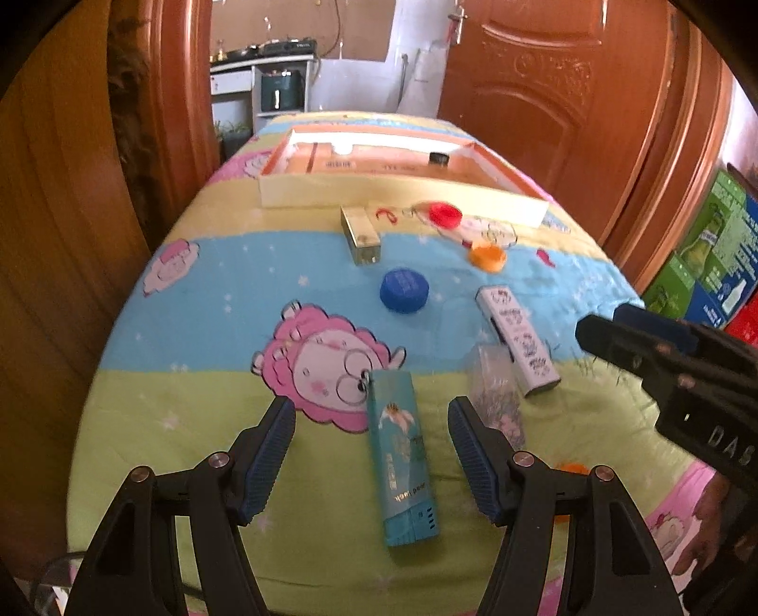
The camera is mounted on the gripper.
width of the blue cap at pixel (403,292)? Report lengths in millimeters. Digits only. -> 29
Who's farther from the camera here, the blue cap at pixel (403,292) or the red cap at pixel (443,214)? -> red cap
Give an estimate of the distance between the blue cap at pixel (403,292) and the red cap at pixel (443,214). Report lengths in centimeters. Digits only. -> 13.0
